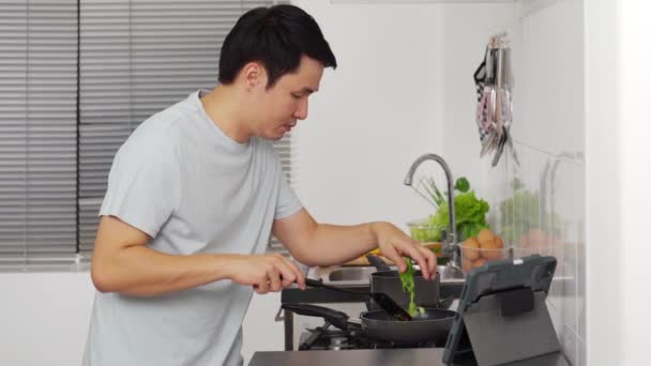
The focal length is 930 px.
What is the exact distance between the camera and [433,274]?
1977mm

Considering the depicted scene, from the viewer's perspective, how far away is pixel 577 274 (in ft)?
5.69

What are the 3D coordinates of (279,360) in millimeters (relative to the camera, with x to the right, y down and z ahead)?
(-89, 348, 1822)

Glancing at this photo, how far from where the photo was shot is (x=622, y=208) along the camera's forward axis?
1.38m

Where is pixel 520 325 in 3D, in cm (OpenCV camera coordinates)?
(37, 27, 176)

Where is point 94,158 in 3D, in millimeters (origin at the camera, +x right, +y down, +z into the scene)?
(-959, -100, 3854)

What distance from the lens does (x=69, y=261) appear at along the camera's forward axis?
386 centimetres

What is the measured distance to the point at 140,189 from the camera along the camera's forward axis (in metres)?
1.66

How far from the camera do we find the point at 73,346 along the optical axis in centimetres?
379

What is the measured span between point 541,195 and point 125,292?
3.24ft

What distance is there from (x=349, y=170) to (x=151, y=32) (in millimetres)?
993

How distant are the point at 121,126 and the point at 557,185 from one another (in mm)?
2343

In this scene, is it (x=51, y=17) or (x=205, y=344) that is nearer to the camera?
(x=205, y=344)

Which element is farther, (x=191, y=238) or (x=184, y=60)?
(x=184, y=60)

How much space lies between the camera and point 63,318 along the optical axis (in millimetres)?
3789

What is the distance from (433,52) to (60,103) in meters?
1.54

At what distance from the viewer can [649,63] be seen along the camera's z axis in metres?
1.36

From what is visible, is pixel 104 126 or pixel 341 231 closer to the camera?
pixel 341 231

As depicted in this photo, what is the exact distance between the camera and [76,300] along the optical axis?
3.79m

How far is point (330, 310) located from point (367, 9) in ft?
6.20

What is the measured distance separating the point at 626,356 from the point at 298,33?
2.72 feet
